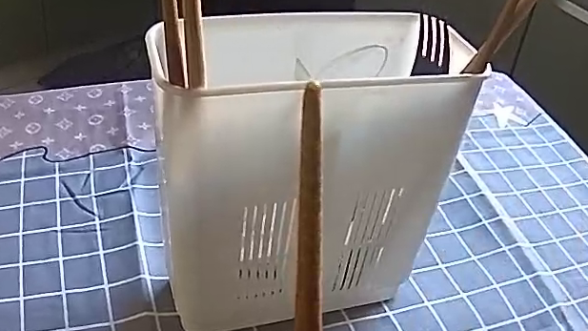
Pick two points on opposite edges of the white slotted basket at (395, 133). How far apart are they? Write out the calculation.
Physical span ≈ 13.4 cm
Edge pixels: (160, 180), (455, 152)
Span in the image = √((455 − 160)² + (180 − 152)²) = 296 px
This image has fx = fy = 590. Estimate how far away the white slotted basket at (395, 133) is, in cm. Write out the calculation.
Depth = focal length × physical span / span in the image = 590 × 13.4 / 296 = 26.7 cm
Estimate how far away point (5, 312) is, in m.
0.304
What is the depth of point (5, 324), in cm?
29.9
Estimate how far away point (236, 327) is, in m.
0.316
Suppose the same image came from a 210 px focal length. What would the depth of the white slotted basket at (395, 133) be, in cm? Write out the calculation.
Depth = focal length × physical span / span in the image = 210 × 13.4 / 296 = 9.5 cm
